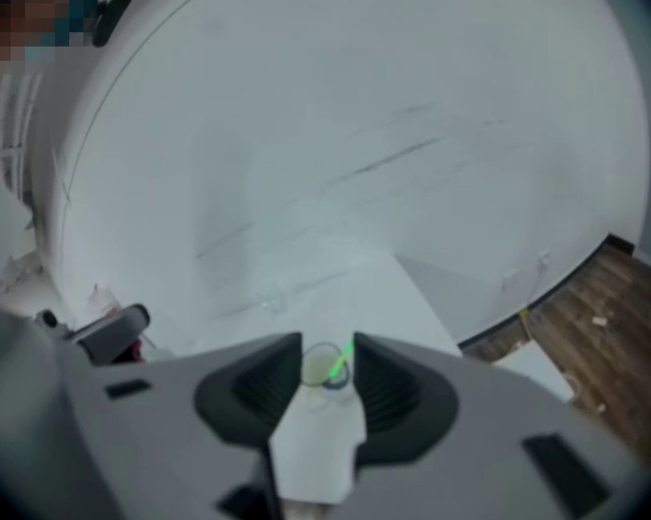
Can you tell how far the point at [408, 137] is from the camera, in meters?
Somewhere near 0.433 meters.
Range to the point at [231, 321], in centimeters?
Depth: 68.6 centimeters.
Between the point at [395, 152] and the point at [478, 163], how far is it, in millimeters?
Best guess: 297 millimeters.
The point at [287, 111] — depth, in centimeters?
42.3 centimeters or so.
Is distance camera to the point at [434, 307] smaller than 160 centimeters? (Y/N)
Y
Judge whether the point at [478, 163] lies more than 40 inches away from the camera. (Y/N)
N
